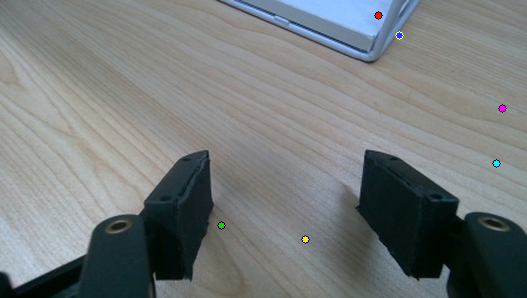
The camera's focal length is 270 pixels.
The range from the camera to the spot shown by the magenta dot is 140 millimetres.
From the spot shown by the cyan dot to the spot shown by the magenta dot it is 37 millimetres.
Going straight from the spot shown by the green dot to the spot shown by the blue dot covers 158 millimetres.
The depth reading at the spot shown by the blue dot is 170 millimetres.
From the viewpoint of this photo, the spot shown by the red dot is 153 millimetres away.
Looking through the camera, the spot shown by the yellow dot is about 106 millimetres away.
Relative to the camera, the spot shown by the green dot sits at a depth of 108 millimetres.
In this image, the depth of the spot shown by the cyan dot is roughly 123 millimetres.
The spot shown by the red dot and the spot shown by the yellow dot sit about 131 millimetres from each other.
